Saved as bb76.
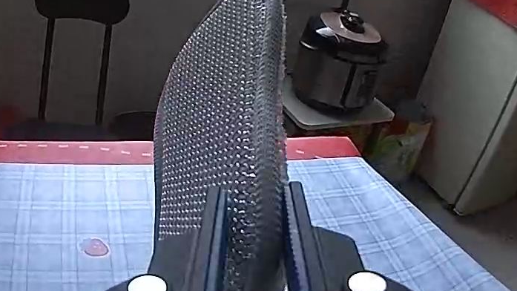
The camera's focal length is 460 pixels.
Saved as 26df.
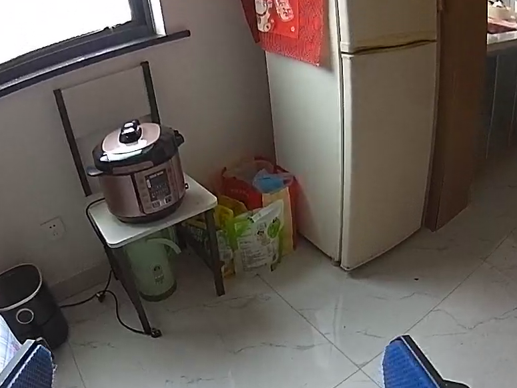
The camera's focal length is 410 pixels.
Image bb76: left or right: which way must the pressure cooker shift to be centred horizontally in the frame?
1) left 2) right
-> 1
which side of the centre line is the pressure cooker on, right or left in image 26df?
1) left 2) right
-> 1
